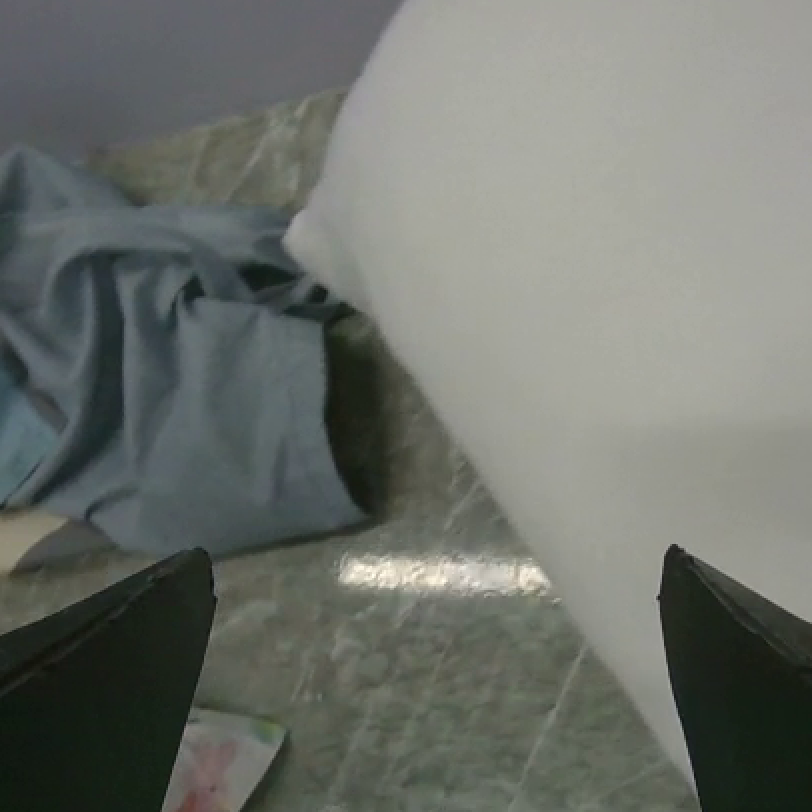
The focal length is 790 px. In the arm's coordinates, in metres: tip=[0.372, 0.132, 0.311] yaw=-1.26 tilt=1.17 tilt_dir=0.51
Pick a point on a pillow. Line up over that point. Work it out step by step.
Pillow: at (705, 259)
Going straight down, the gripper lands at: (619, 618)
Offset right in the image ≈ 0.043 m
Offset up in the image ≈ 0.104 m
Image right, in the arm's axes = (cos(yaw), sin(yaw)) = (cos(-1.26), sin(-1.26)) = (0.306, -0.952)
Image up, in the arm's axes = (-sin(yaw), cos(yaw)) = (0.952, 0.306)
Move = offset right × image right + offset up × image up = 0.043 × (0.306, -0.952) + 0.104 × (0.952, 0.306) = (0.112, -0.009) m
New position = tip + move = (0.372, 0.132) + (0.112, -0.009) = (0.484, 0.123) m
Length of the move = √(0.112² + (-0.009)²) = 0.112 m
Lined up to begin with (within 0.02 m)? 0.112 ≥ 0.02, so no
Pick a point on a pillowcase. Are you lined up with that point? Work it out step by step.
Pillowcase: at (145, 381)
Going straight down, the gripper lands at: (619, 618)
Offset right in the image ≈ -0.321 m
Offset up in the image ≈ 0.164 m
Image right, in the arm's axes = (cos(yaw), sin(yaw)) = (cos(-1.26), sin(-1.26)) = (0.306, -0.952)
Image up, in the arm's axes = (-sin(yaw), cos(yaw)) = (0.952, 0.306)
Move = offset right × image right + offset up × image up = -0.321 × (0.306, -0.952) + 0.164 × (0.952, 0.306) = (0.058, 0.356) m
New position = tip + move = (0.372, 0.132) + (0.058, 0.356) = (0.430, 0.488) m
Length of the move = √(0.058² + 0.356²) = 0.361 m
Lined up (within 0.02 m)? 0.361 ≥ 0.02, so no
